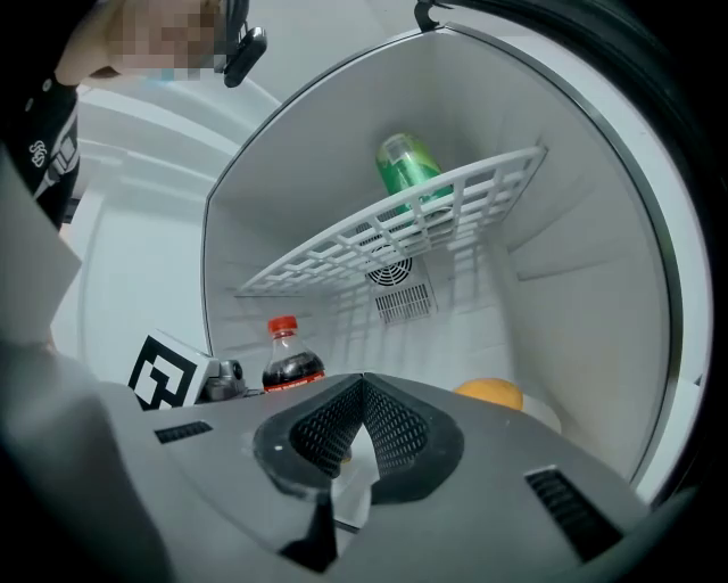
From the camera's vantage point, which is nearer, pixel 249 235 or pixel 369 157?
pixel 369 157

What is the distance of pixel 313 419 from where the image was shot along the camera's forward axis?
5.9 centimetres

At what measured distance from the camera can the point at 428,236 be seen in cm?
18.5

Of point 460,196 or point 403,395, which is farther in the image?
point 460,196

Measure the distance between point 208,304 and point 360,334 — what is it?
0.244m

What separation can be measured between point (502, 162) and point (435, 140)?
178mm

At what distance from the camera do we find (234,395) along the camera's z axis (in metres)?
0.119

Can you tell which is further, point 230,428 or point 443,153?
point 443,153

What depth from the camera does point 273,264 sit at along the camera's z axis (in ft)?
0.542

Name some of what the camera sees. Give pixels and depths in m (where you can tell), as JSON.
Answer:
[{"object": "orange", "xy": [491, 392], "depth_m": 0.132}, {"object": "white wire shelf", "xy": [387, 233]}, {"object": "bottle", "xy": [289, 362], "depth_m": 0.136}, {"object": "green can", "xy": [408, 166], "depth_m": 0.150}]

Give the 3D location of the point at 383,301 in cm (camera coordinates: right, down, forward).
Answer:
(3.4, 1.9, 29.5)

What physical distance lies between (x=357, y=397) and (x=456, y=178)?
0.154 meters

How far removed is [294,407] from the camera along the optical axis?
0.206 feet

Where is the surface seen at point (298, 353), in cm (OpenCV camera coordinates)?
(-6.0, 5.7, 14.5)

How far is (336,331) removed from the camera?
0.334m

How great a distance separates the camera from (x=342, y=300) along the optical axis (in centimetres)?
33.1

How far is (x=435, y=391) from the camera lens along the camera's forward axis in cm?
7.7

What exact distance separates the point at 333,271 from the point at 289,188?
15.4 centimetres
